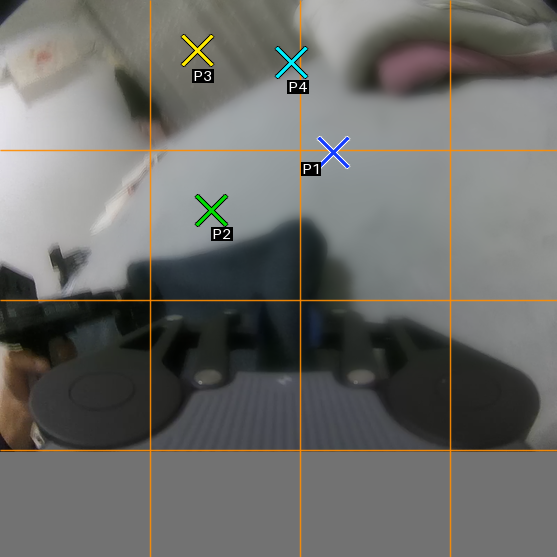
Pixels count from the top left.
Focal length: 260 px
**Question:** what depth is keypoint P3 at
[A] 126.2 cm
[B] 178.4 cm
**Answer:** [B]

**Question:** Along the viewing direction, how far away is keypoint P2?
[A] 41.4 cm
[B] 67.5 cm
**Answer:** [A]

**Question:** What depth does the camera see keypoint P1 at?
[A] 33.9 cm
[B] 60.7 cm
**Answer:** [A]

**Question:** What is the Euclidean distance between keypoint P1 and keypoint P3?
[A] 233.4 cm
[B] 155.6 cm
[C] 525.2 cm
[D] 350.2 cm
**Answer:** [A]

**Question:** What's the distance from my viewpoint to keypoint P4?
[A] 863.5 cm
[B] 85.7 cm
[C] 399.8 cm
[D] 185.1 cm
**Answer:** [D]

